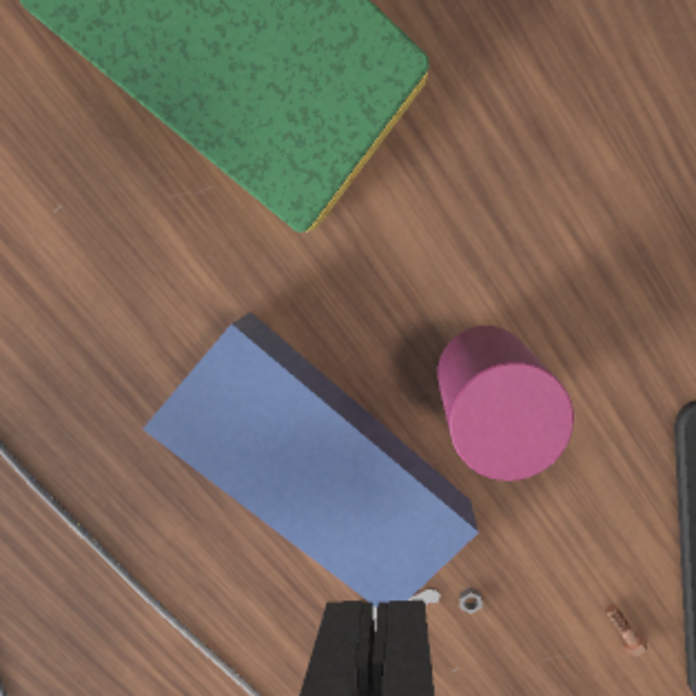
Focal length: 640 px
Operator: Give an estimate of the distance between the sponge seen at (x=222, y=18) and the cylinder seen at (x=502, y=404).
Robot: Approx. 14.6 cm
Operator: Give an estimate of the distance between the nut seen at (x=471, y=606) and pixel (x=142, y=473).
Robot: Approx. 15.6 cm
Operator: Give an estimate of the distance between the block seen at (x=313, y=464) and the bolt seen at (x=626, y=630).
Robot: Approx. 16.7 cm
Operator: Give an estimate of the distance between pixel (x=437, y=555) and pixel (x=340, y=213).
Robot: Approx. 13.8 cm
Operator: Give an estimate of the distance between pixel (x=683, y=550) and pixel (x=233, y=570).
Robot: Approx. 20.2 cm
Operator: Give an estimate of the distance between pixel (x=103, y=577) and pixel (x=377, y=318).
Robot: Approx. 17.0 cm
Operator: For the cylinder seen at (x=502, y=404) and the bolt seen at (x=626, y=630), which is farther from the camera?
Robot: The bolt
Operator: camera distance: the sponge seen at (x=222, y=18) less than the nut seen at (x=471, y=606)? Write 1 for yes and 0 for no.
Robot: 1
